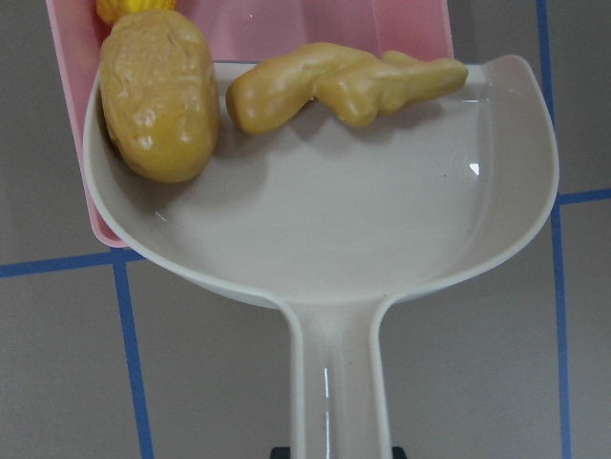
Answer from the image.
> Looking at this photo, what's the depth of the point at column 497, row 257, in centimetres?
18.1 cm.
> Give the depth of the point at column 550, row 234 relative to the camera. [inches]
17.2 in.
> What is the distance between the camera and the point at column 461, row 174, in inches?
9.3 in.
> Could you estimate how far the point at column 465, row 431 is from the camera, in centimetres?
44.5 cm.
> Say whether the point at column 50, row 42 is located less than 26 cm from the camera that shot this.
No.
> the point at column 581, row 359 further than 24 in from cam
No.
